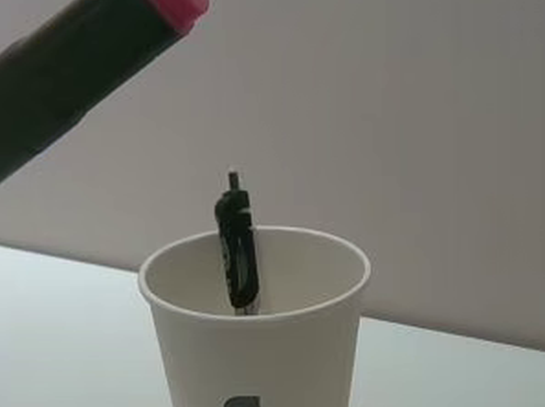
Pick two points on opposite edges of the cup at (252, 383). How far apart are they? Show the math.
Actual size ≈ 7.0 cm
Edges: (173, 405), (352, 357)
Size in the image = √((352 - 173)² + (405 - 357)²) = 185 px
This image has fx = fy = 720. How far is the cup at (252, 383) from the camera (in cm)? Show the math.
Depth = focal length · actual size / size in the image = 720 · 7.0 / 185 = 27.2 cm
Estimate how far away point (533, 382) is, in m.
0.414
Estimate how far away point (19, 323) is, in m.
0.466
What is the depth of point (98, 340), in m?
0.451
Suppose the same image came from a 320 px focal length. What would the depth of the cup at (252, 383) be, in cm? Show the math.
Depth = focal length · actual size / size in the image = 320 · 7.0 / 185 = 12.1 cm
